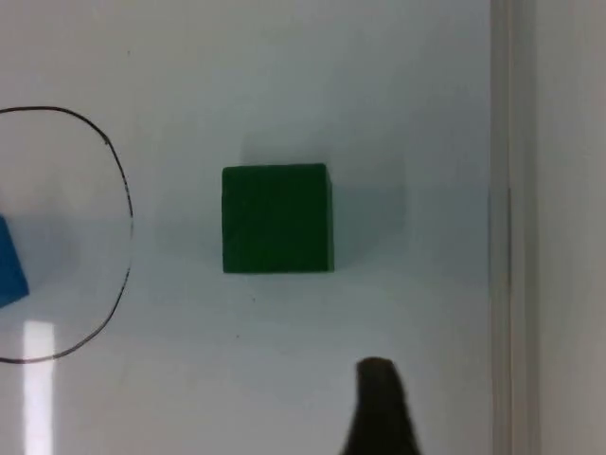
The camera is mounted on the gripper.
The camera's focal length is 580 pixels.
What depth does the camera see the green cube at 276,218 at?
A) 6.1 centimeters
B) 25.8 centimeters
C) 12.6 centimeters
B) 25.8 centimeters

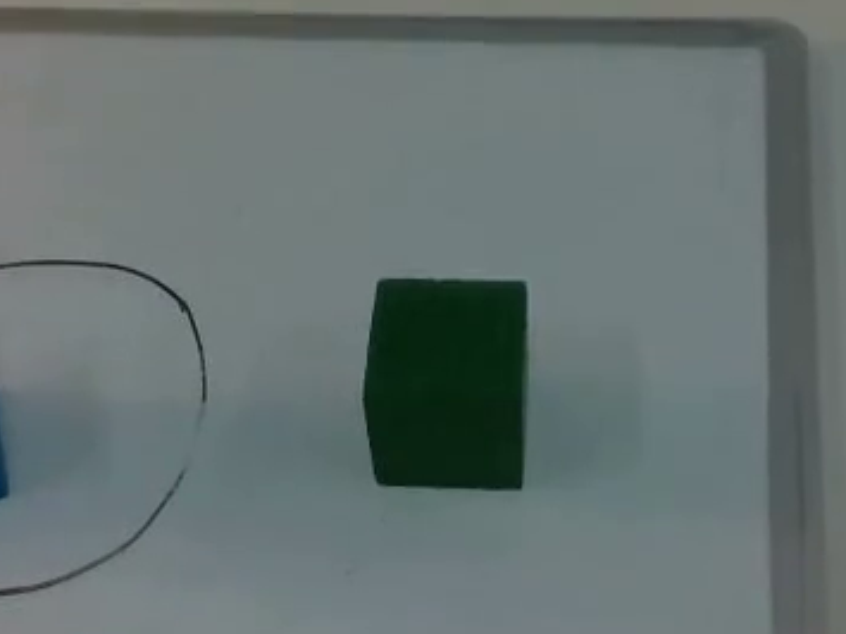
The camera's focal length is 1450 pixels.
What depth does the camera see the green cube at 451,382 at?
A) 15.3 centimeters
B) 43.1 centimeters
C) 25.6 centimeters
B) 43.1 centimeters

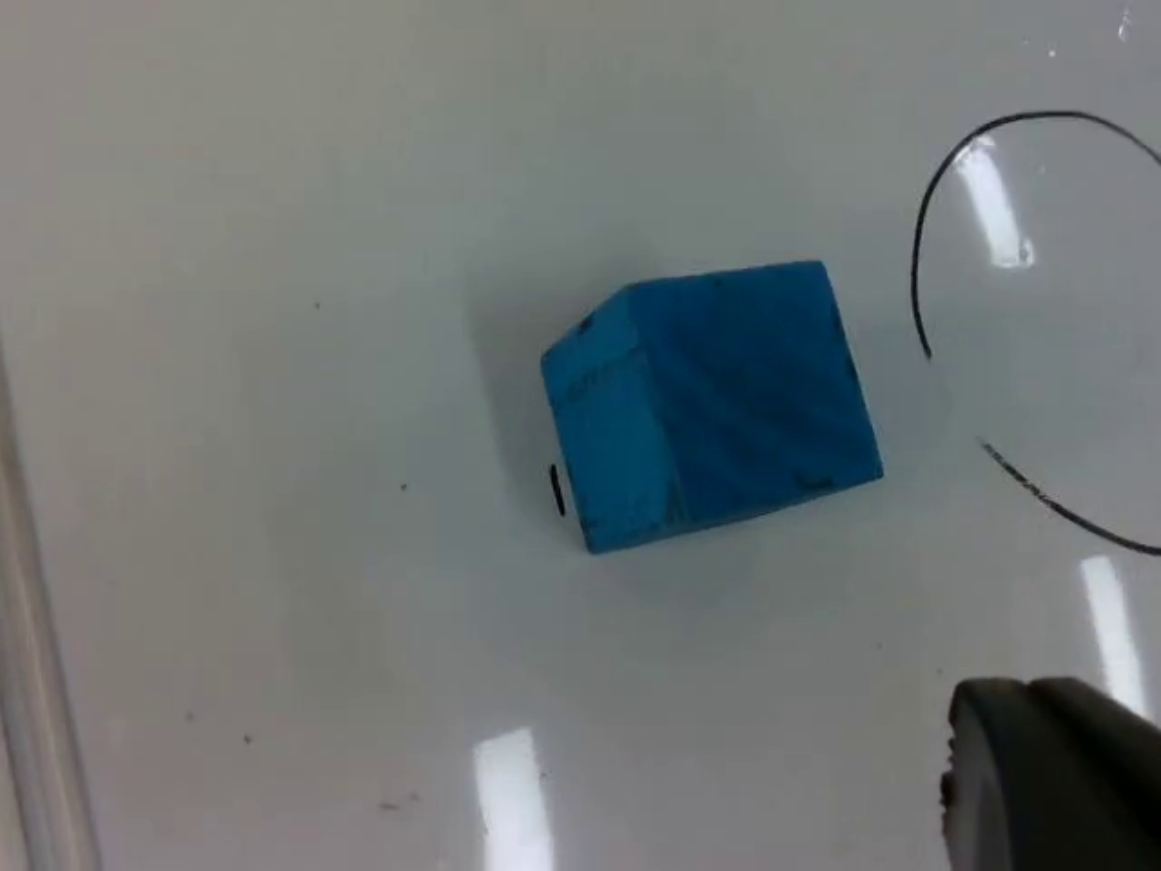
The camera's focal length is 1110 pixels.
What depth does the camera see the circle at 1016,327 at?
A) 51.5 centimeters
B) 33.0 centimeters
B) 33.0 centimeters

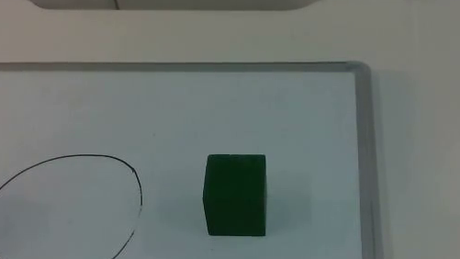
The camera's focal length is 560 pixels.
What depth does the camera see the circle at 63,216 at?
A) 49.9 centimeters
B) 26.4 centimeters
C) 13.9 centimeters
A) 49.9 centimeters

